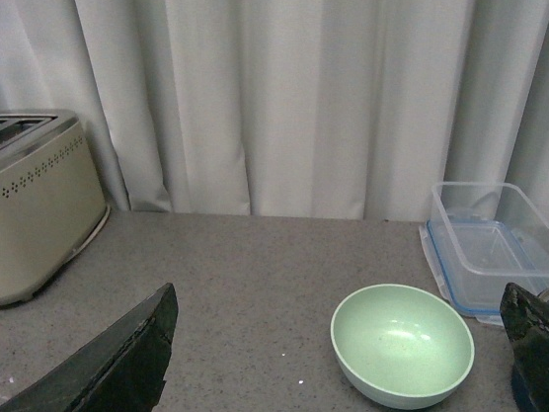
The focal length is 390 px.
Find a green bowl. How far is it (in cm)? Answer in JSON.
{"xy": [403, 344], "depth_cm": 42.8}
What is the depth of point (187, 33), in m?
0.523
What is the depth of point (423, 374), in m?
0.394
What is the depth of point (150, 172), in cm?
64.6
